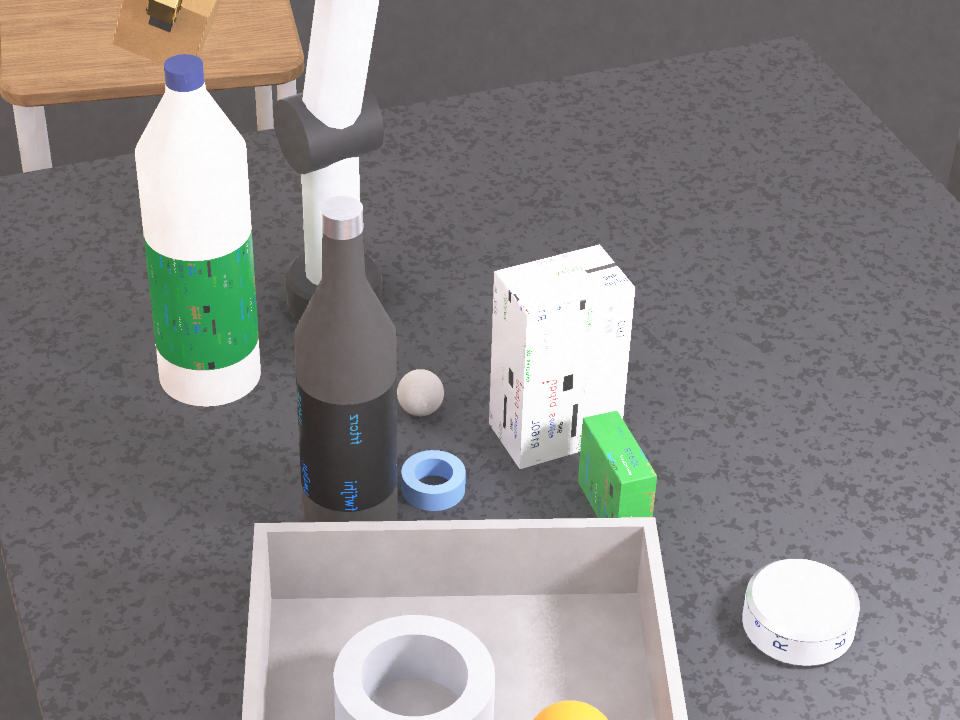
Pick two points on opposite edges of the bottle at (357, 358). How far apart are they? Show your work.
Actual span ≈ 7.4 cm
Opposite edges: (295, 360), (395, 357)
Span in the image = √((395 − 295)² + (360 − 357)²) = 100 px
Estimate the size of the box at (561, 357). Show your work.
Actual span ≈ 17.5 cm
Opposite edges: (558, 457), (565, 253)
Span in the image = √((565 − 558)² + (457 − 253)²) = 204 px
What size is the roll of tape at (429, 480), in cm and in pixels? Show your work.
Actual span ≈ 5.0 cm
Opposite edges: (402, 480), (464, 480)
Span in the image = 464 − 402 = 62 px
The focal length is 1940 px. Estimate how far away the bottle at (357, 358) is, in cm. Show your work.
Depth = focal length × actual span ÷ span in the image = 1940 × 7.4 ÷ 100 = 143.6 cm
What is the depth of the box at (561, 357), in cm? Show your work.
Depth = focal length × actual span ÷ span in the image = 1940 × 17.5 ÷ 204 = 166.4 cm
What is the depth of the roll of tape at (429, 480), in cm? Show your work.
Depth = focal length × actual span ÷ span in the image = 1940 × 5.0 ÷ 62 = 156.5 cm
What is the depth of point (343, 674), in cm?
136.1
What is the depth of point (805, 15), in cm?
388.6
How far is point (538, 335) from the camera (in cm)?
151.7
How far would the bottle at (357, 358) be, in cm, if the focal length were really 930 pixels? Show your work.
Depth = focal length × actual span ÷ span in the image = 930 × 7.4 ÷ 100 = 68.8 cm
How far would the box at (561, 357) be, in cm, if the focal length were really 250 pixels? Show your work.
Depth = focal length × actual span ÷ span in the image = 250 × 17.5 ÷ 204 = 21.4 cm
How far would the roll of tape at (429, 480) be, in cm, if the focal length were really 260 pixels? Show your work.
Depth = focal length × actual span ÷ span in the image = 260 × 5.0 ÷ 62 = 21.0 cm
